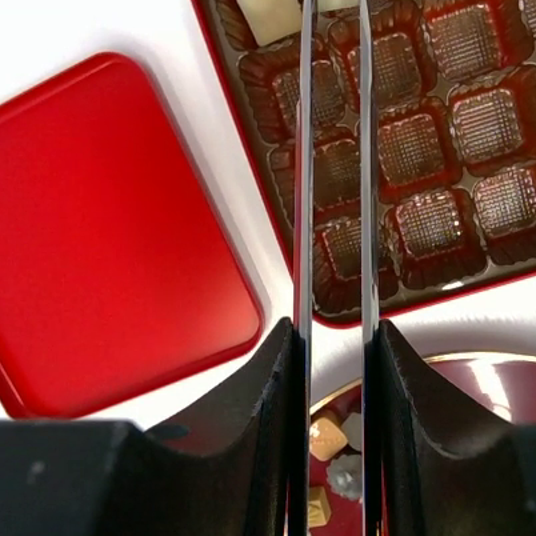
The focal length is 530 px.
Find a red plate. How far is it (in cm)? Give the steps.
Pixel: (78, 259)
Opposite edges: (4, 105), (143, 391)
Span in pixels = sqrt((143 - 4)^2 + (391 - 105)^2) = 318 px
Physical span: about 19.1 cm
Depth = focal length * physical span / span in pixels = 530 * 19.1 / 318 = 31.8 cm
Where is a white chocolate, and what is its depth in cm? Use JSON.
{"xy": [268, 2], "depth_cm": 25.5}
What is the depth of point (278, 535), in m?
0.097
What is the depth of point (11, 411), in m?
0.337
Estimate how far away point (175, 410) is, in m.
0.337
